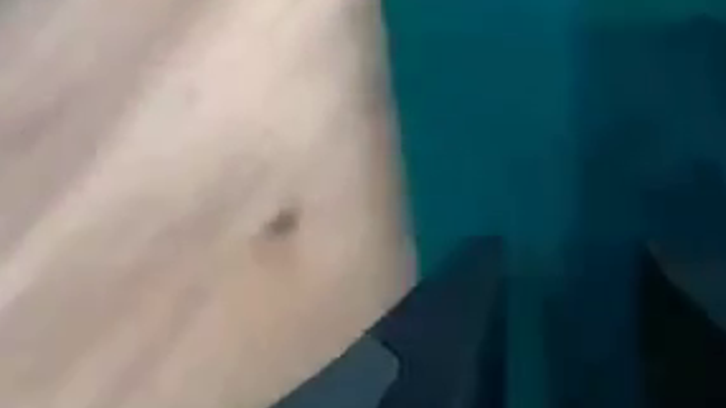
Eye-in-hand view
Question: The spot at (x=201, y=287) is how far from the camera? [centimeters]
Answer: 12.0 cm.

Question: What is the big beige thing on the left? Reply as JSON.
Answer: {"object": "pale beige surface with soft streaks, too blurry to identify"}

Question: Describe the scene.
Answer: A blurry close-up shows a pale, pinkish-beige surface with soft streaks filling the left side. The right side is teal and dark blue, with dark angular shapes along the bottom.

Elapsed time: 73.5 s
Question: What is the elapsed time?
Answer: The elapsed time is 73.5 s.

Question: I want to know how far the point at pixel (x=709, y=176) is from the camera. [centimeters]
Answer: 11.6 cm.

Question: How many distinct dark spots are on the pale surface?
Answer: There is one distinct dark spot on the pale surface.

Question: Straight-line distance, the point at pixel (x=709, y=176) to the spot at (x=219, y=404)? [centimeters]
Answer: 7.7 cm.

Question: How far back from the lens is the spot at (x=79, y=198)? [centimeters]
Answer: 11.7 cm.

